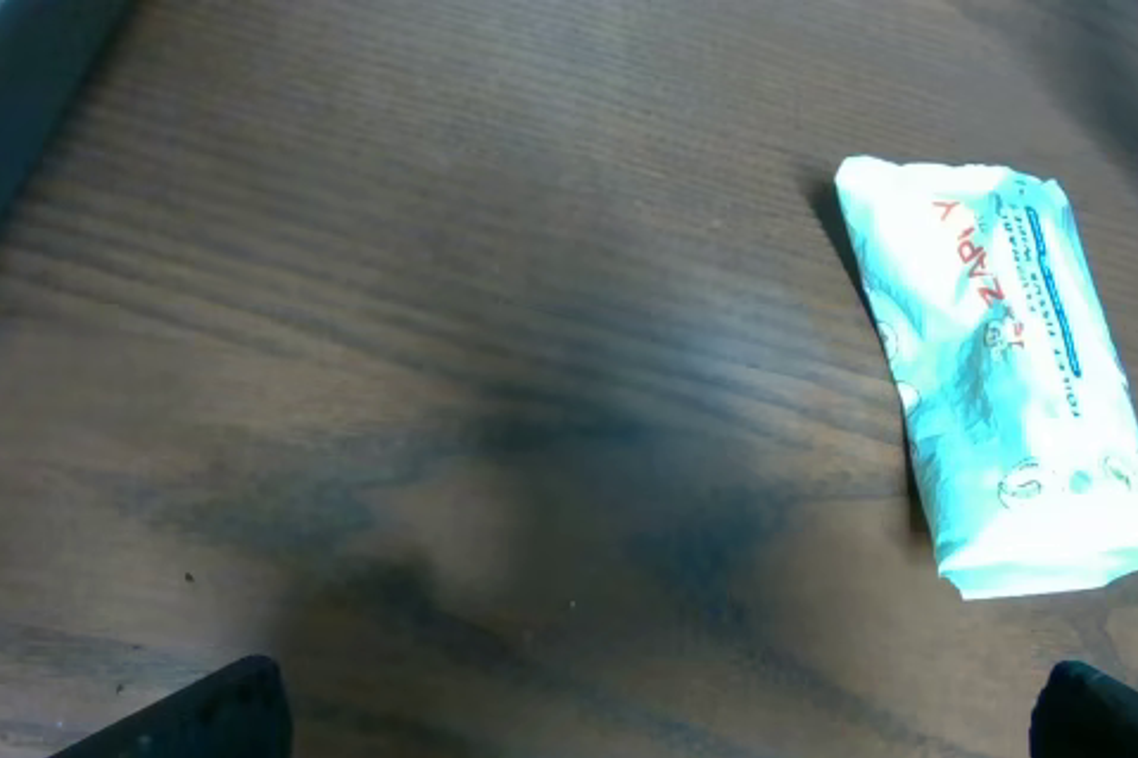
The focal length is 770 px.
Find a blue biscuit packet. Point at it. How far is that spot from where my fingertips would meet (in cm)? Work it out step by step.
Where the fingertips would meet: pixel (647, 702), depth ≈ 9.5 cm
Blue biscuit packet: pixel (1056, 514), depth ≈ 18.1 cm
Forward = object depth - fingertip depth = 18.1 - 9.5 = 8.6 cm
Right of the fingertips ≈ 9.5 cm
Down from the fingertips ≈ -1.4 cm
Total distance = sqrt(forward^2 + right^2 + down^2) = sqrt(8.6^2 + 9.5^2 + (-1.4)^2) = 12.9 cm
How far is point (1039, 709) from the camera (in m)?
0.10
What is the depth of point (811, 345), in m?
0.22
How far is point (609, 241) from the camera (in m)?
0.21
